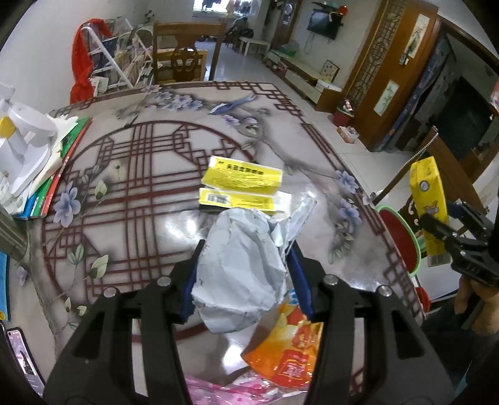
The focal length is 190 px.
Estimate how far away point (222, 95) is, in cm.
51.3
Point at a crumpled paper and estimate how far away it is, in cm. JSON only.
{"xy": [240, 268], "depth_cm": 8.3}
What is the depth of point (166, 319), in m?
0.05
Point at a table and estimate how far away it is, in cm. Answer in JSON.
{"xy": [150, 224], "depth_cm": 25.0}
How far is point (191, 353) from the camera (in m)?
0.16
